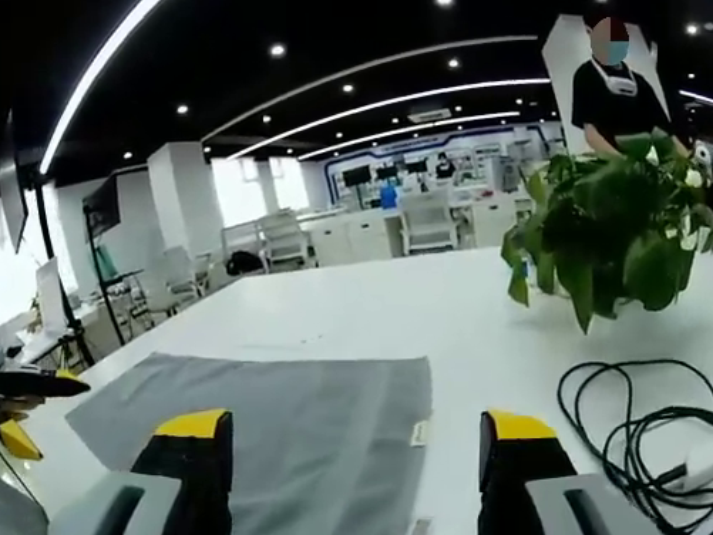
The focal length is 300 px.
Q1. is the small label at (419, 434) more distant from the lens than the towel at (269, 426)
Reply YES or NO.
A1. NO

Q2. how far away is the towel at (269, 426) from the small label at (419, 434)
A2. 19.8 cm

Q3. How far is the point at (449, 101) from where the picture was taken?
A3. 537.3 cm

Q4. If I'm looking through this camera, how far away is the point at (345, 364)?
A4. 47.9 cm

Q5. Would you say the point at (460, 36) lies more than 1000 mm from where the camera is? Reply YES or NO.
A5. YES

